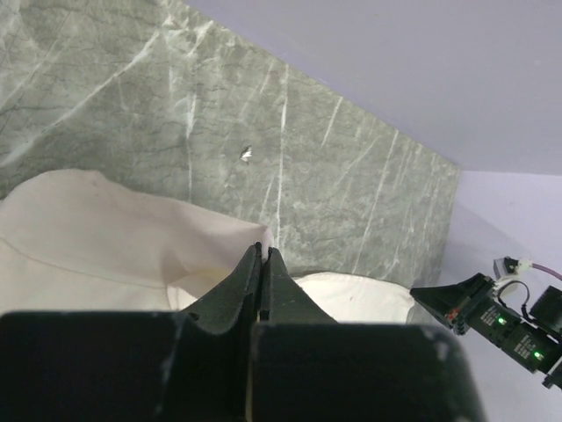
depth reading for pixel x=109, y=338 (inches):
1.3
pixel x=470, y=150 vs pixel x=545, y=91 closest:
pixel x=545, y=91
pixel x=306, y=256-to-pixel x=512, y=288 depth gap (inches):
7.3
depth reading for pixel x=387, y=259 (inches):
21.1
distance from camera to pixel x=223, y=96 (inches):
10.6
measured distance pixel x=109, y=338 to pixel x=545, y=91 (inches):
15.2
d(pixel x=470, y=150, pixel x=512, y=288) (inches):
9.4
